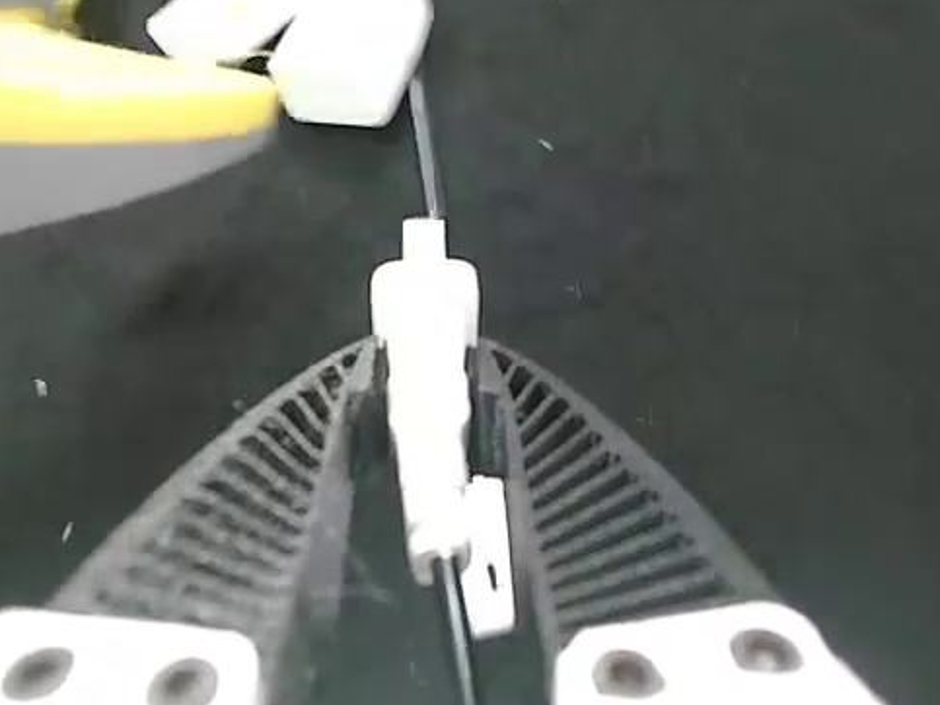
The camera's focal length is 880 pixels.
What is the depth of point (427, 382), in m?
0.12
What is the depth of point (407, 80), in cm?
24.7
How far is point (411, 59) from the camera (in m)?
0.25
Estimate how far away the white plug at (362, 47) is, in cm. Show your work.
True size ≈ 3.5 cm
Endpoints: (297, 14), (413, 73)
Apparent size = sqrt((413 - 297)^2 + (73 - 14)^2) = 130 px
Distance = focal length * true size / apparent size = 880 * 3.5 / 130 = 23.7 cm
